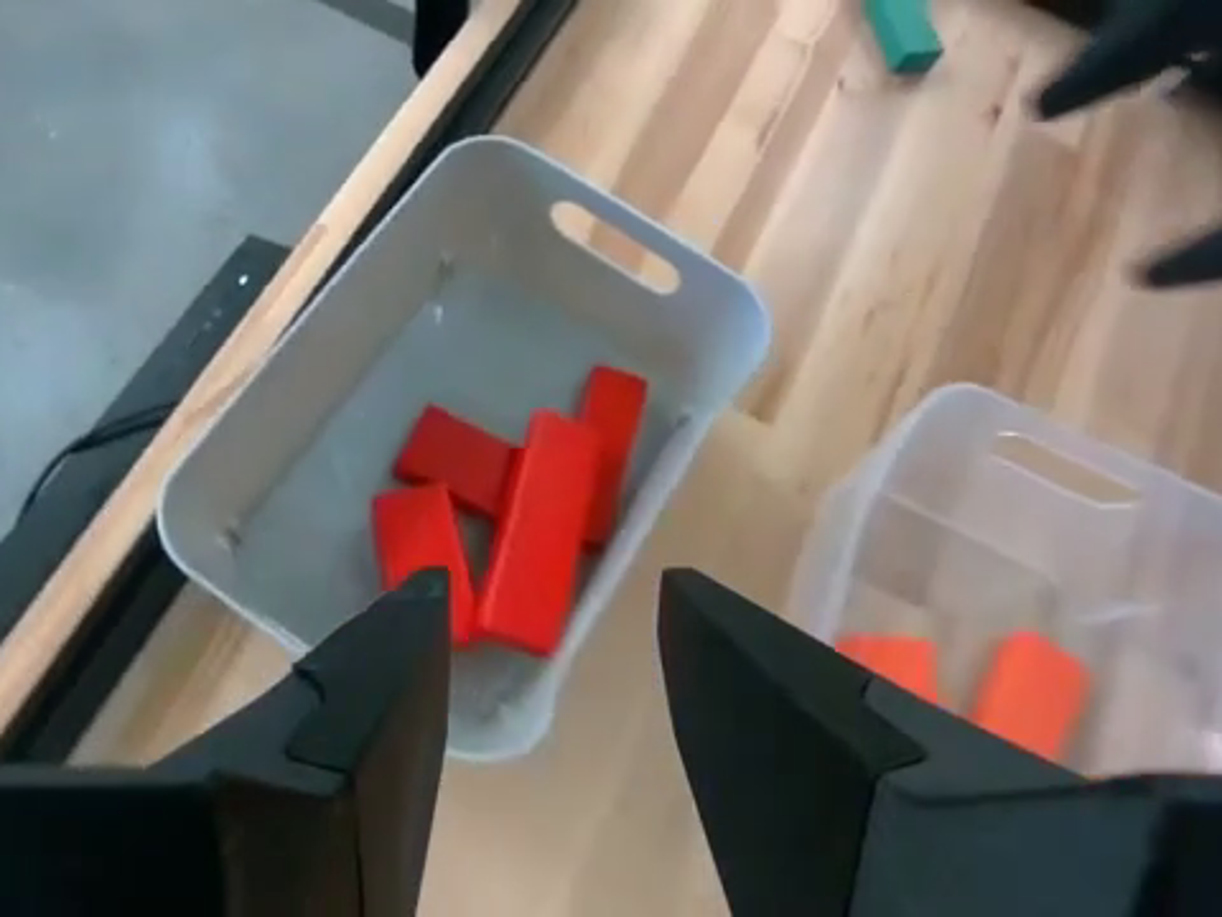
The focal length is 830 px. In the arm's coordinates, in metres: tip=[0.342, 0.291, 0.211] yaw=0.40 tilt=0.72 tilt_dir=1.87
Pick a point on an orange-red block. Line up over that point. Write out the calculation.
Orange-red block: pixel (413, 513)
Where the gripper would land: (479, 719)
Offset right in the image ≈ -0.026 m
Offset up in the image ≈ 0.073 m
Image right, in the arm's axes = (cos(yaw), sin(yaw)) = (cos(0.40), sin(0.40)) = (0.921, 0.389)
Image up, in the arm's axes = (-sin(yaw), cos(yaw)) = (-0.389, 0.921)
Move = offset right · image right + offset up · image up = -0.026 · (0.921, 0.389) + 0.073 · (-0.389, 0.921) = (-0.052, 0.057) m
Goal = tip + move = (0.342, 0.291) + (-0.052, 0.057) = (0.290, 0.348) m
Length of the move = √((-0.052)² + 0.057²) = 0.077 m
Lined up before moving (within 0.02 m)? 0.077 ≥ 0.02, so no
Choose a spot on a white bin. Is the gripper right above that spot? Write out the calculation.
White bin: pixel (469, 317)
Where the gripper would land: (479, 719)
Offset right in the image ≈ -0.005 m
Offset up in the image ≈ 0.170 m
Image right, in the arm's axes = (cos(yaw), sin(yaw)) = (cos(0.40), sin(0.40)) = (0.921, 0.389)
Image up, in the arm's axes = (-sin(yaw), cos(yaw)) = (-0.389, 0.921)
Move = offset right · image right + offset up · image up = -0.005 · (0.921, 0.389) + 0.170 · (-0.389, 0.921) = (-0.071, 0.155) m
Goal = tip + move = (0.342, 0.291) + (-0.071, 0.155) = (0.271, 0.446) m
Length of the move = √((-0.071)² + 0.155²) = 0.170 m
Lined up (within 0.02 m)? 0.170 ≥ 0.02, so no
